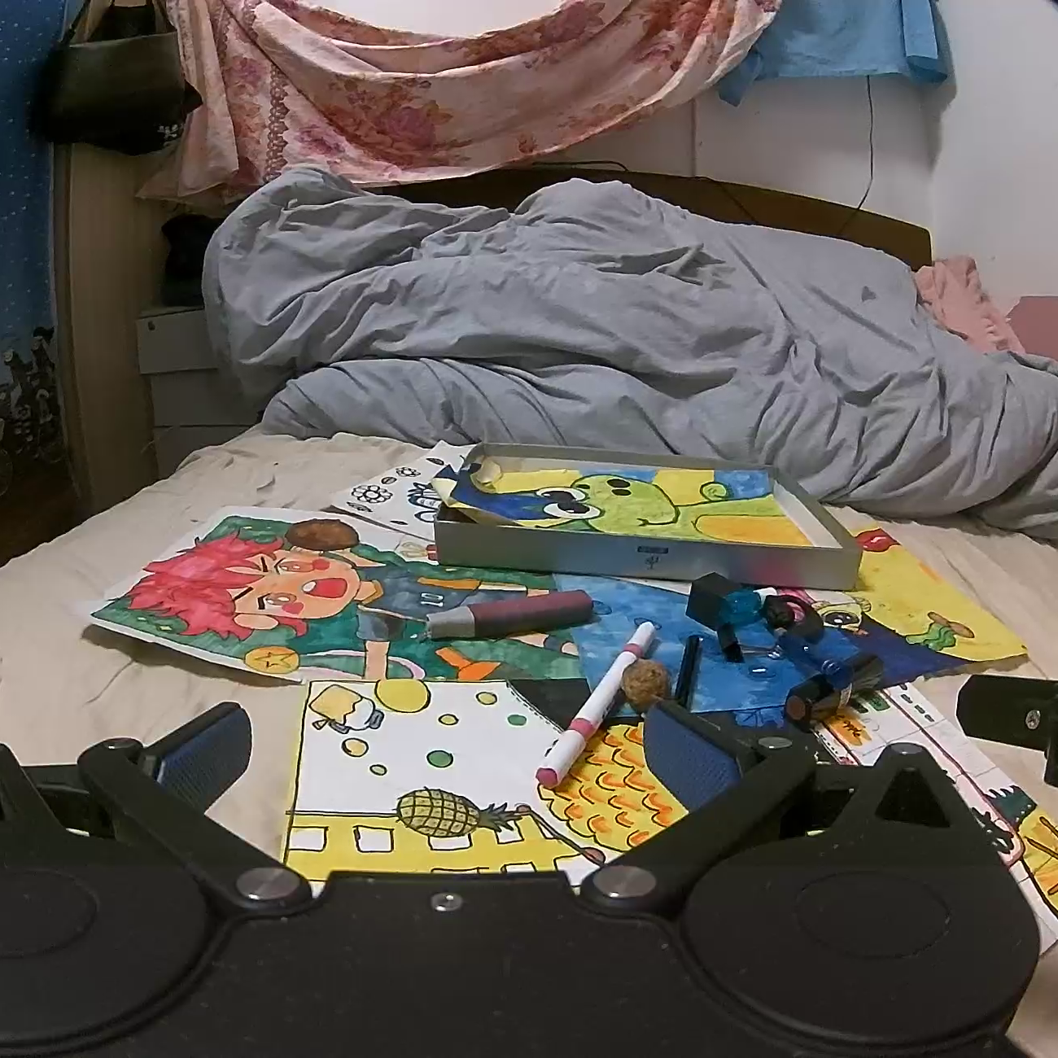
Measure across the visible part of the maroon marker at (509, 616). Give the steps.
Real size: about 11.5 cm
Opposite edges: (426, 627), (593, 606)
Size in pixels = sqrt((593 - 426)^2 + (627 - 606)^2) = 168 px
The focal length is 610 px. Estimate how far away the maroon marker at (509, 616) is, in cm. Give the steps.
Depth = focal length * real size / size in pixels = 610 * 11.5 / 168 = 41.8 cm
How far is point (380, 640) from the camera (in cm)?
38.1
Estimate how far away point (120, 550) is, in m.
0.494
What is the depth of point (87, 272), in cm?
83.9
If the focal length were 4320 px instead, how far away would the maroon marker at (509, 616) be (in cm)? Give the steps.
Depth = focal length * real size / size in pixels = 4320 * 11.5 / 168 = 295.7 cm
